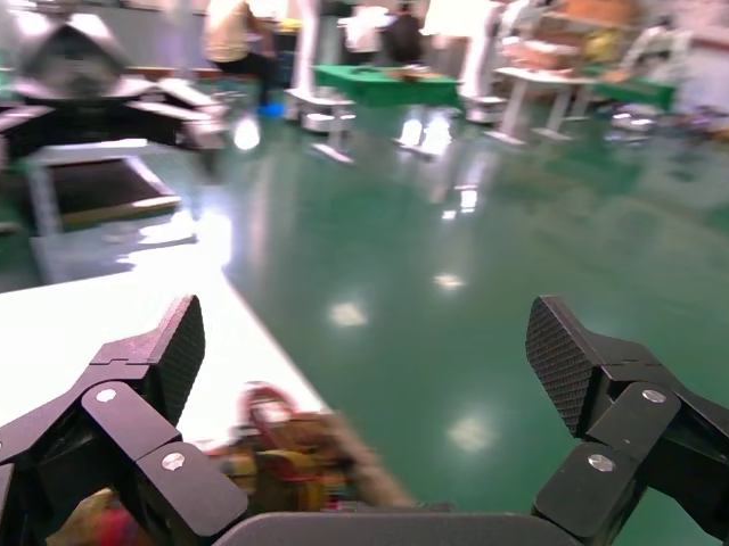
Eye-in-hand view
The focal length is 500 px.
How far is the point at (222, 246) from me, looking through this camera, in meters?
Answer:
2.589 m
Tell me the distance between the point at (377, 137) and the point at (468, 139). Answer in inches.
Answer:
35.2 in
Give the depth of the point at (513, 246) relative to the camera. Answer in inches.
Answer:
116.8 in
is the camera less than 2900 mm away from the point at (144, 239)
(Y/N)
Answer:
Y
